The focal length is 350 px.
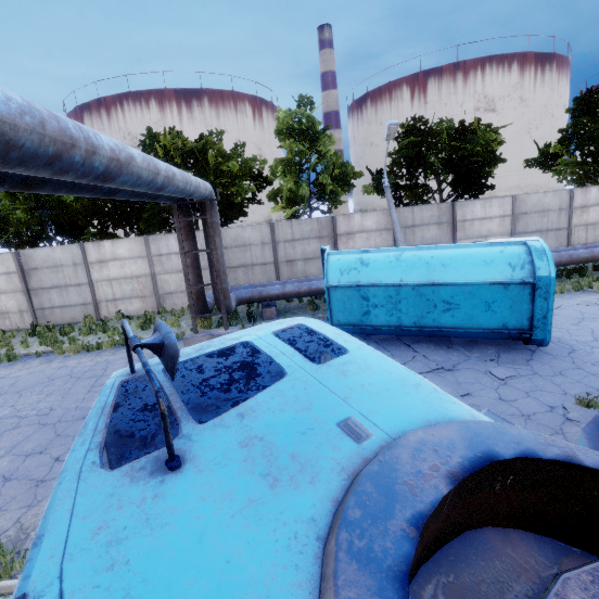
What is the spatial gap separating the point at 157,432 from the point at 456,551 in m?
2.31

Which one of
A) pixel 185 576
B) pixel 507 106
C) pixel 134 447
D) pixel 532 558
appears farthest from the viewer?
pixel 507 106

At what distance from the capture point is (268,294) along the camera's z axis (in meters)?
13.7

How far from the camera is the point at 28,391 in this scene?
32.3 ft

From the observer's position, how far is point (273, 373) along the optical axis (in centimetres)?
359

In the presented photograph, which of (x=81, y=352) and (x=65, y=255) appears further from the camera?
(x=65, y=255)

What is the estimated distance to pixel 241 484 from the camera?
1618mm

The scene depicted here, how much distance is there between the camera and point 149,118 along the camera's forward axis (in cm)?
6896

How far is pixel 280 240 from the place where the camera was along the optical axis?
52.7ft

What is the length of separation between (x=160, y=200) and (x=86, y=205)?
11.9m

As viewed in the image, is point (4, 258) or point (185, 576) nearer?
point (185, 576)

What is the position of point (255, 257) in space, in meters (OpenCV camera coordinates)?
(-2.10, -2.00, 16.20)

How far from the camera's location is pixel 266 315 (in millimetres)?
13900

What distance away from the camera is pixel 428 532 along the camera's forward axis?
5.49ft

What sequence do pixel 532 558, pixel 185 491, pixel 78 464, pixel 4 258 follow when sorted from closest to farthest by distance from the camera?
pixel 185 491 → pixel 78 464 → pixel 532 558 → pixel 4 258

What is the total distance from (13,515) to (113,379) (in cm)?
544

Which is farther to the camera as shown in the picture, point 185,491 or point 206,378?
point 206,378

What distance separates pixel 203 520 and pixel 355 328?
9.13 metres

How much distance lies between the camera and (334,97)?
68.7m

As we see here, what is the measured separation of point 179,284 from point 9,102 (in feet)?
48.0

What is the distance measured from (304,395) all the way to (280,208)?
20039 mm

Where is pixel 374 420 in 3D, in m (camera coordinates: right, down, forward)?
(0.42, 0.67, 2.00)

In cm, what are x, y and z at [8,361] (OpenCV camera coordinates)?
(-1039, 220, 1216)
